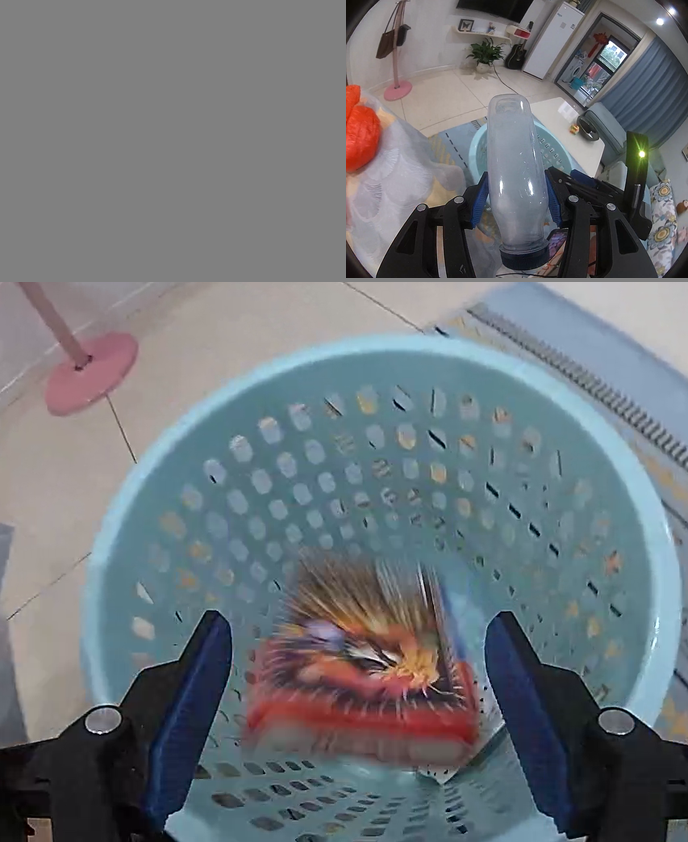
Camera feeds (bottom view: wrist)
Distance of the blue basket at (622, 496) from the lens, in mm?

187 mm from the camera.

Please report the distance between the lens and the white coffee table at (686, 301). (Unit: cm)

Maybe 53.0 cm.

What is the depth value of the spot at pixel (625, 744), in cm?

About 6.8 cm.

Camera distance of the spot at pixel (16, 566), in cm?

109.1 cm or so.

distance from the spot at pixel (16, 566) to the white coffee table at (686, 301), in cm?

I get 152.8 cm.

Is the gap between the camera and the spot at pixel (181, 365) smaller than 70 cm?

No

